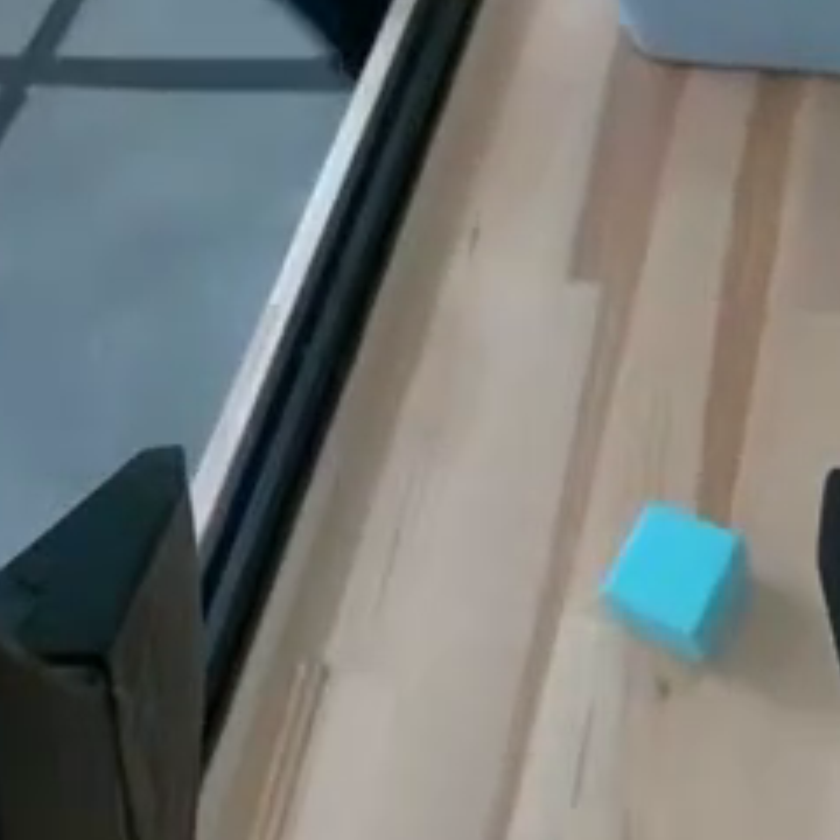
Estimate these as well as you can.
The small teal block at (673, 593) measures 3.7 centimeters across.
